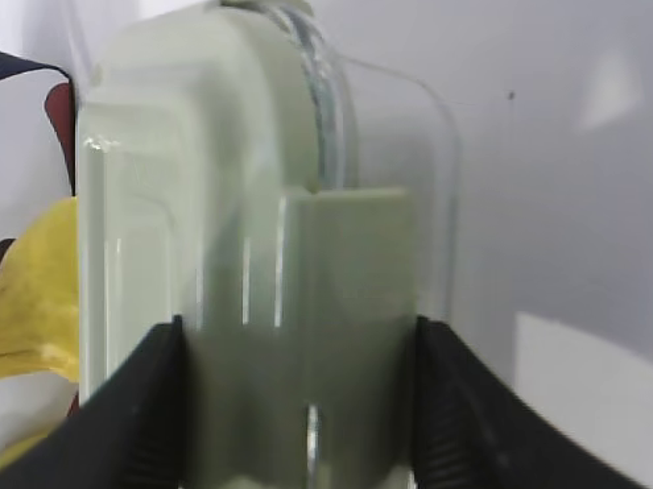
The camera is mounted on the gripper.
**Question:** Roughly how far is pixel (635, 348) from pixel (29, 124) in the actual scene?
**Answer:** ~31.0 cm

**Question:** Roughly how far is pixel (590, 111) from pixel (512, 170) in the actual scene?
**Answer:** ~2.0 cm

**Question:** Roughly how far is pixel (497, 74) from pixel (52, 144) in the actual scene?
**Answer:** ~27.0 cm

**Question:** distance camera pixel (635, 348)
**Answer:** Estimated at 11.7 cm.

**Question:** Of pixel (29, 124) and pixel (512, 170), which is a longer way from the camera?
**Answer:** Probably pixel (29, 124).

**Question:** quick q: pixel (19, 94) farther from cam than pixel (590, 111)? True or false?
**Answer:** True

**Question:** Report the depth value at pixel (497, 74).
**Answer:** I'd estimate 13.1 cm.

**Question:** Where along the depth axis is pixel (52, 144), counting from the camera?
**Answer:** 33.4 cm from the camera.

